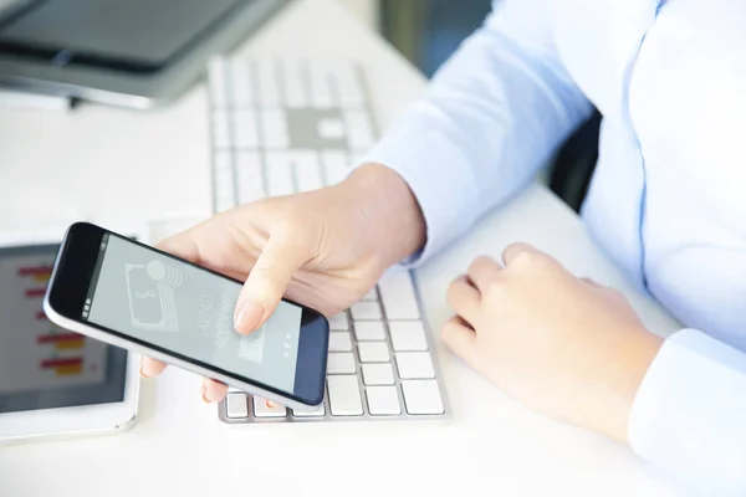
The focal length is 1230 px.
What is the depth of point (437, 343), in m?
0.706
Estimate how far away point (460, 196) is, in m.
0.762
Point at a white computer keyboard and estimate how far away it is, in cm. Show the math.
Pixel: (311, 155)
Edge pixels: (264, 61), (386, 419)
Span in pixels = √((386 − 264)² + (419 − 61)²) = 378 px
True span ≈ 24.5 cm
Distance = focal length × true span / span in pixels = 1230 × 24.5 / 378 = 79.7 cm
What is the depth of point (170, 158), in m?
0.818
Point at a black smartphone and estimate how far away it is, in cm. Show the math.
Pixel: (183, 317)
Edge pixels: (56, 265), (325, 377)
Span in pixels = √((325 − 56)² + (377 − 265)²) = 291 px
True span ≈ 14.9 cm
Distance = focal length × true span / span in pixels = 1230 × 14.9 / 291 = 63.0 cm
